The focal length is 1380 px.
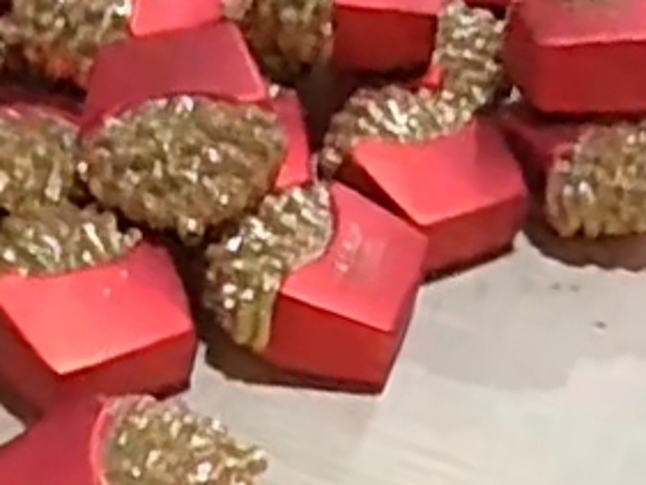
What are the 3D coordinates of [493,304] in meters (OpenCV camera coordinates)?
(0.067, 0.024, 0.539)

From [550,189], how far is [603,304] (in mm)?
50

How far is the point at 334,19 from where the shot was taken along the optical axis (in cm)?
56.2

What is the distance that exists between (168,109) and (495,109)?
158mm

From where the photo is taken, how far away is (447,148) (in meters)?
0.553

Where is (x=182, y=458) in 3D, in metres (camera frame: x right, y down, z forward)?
(-0.043, 0.066, 0.417)

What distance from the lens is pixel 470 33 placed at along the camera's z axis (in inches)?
23.90

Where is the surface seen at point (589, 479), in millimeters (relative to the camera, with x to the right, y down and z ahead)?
(93, 82, 478)

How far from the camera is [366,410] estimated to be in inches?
19.44

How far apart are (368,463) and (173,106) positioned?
146mm

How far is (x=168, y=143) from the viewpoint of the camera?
49.7 centimetres

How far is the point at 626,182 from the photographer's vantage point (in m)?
0.542

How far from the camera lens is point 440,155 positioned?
0.548m

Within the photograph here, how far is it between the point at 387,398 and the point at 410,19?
167mm

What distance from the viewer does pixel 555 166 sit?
1.798 ft

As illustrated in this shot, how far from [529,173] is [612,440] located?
0.391 feet

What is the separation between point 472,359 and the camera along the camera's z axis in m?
0.515

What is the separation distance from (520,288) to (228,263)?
0.125 metres
